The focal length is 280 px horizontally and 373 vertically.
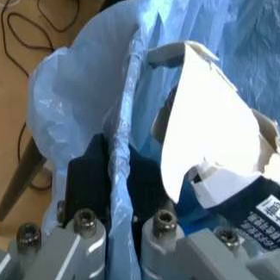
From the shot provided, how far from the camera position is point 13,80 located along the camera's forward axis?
96.8cm

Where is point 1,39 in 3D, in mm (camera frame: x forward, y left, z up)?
(992, 524, 288)

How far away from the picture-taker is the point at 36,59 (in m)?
1.056

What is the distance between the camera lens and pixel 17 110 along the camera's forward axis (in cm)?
94.0

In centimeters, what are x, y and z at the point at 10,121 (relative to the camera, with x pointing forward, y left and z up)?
(91.1, 44.8, 4.8)

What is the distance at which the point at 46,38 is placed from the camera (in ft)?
3.672

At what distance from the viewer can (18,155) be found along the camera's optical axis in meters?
0.887

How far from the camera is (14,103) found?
0.944m

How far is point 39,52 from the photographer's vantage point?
107.9 cm

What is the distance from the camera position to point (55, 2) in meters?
1.214
